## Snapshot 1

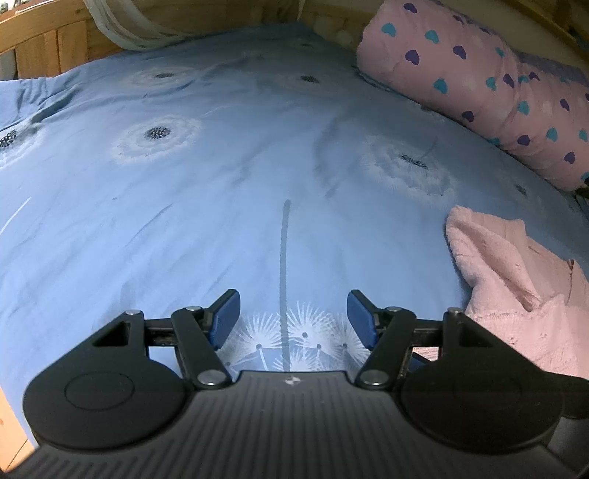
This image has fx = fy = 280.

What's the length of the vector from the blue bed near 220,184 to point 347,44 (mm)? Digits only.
1317
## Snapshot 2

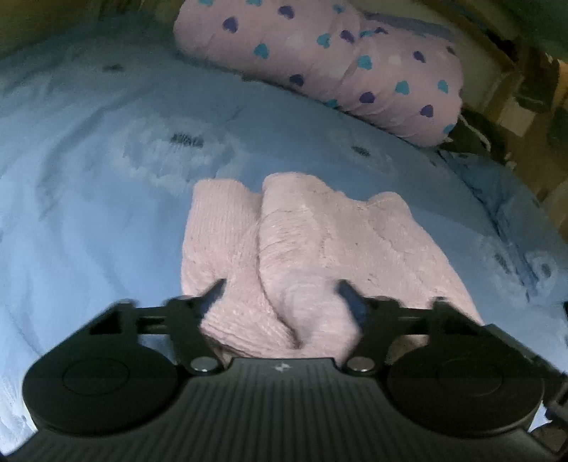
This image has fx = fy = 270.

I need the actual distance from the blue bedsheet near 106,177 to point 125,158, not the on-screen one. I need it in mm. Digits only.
38
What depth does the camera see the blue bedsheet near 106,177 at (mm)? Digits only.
213
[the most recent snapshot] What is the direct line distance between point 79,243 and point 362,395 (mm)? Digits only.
205
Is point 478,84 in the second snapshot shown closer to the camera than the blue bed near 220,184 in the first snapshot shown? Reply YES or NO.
NO.
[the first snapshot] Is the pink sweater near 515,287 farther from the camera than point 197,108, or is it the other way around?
point 197,108
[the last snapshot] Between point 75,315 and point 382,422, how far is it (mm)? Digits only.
174
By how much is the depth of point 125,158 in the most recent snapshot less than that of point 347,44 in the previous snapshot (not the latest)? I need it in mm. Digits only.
928
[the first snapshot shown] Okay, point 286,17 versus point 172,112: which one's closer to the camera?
point 172,112
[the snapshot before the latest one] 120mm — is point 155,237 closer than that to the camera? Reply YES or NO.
NO.
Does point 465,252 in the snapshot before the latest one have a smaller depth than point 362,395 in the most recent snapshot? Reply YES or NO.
NO.
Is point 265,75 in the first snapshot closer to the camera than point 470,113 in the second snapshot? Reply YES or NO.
YES.
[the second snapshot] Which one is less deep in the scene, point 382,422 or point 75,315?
point 382,422
